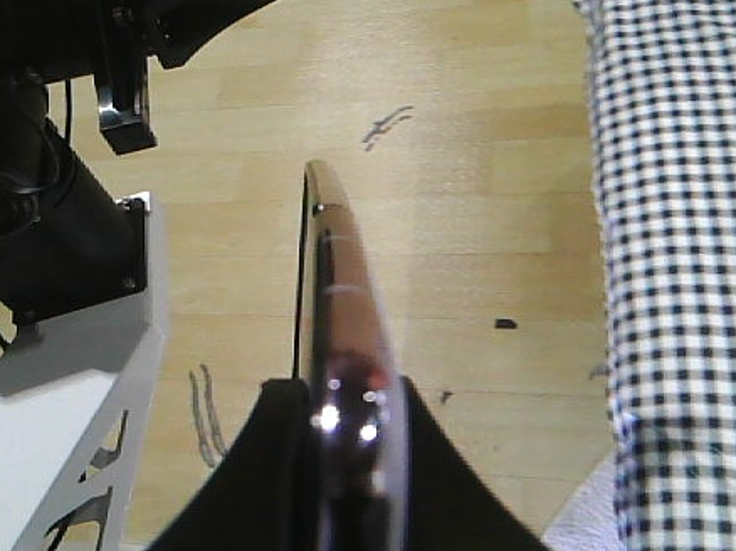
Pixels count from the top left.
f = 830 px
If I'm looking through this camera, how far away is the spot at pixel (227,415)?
Its depth is about 1.38m.

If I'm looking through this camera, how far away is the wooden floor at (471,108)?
Its depth is about 1.63m.

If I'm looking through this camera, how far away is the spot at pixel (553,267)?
Its depth is about 1.40m.

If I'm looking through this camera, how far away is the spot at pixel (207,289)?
Its depth is about 1.53m.

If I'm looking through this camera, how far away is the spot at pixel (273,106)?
Its depth is about 1.75m.

